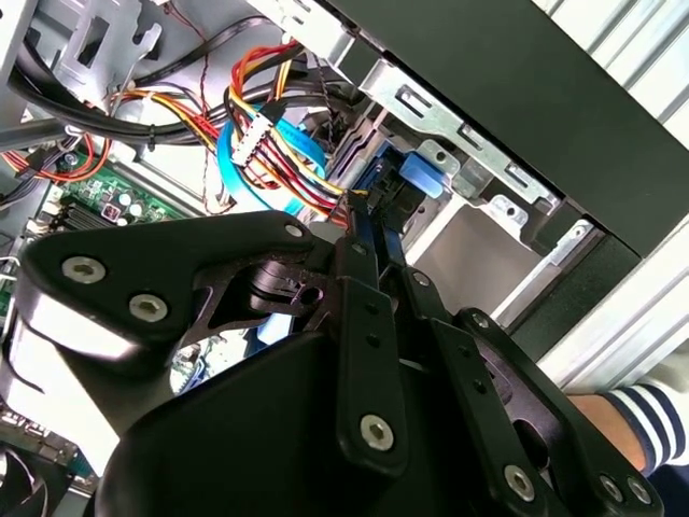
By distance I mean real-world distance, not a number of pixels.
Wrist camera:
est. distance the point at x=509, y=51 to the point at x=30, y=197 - 32.6 cm
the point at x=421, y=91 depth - 13.7 cm
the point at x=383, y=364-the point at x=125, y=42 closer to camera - the point at x=383, y=364
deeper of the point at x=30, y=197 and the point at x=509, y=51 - the point at x=30, y=197
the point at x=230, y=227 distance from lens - 9.8 cm
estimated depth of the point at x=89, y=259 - 7.2 cm
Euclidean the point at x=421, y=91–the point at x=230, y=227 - 7.9 cm
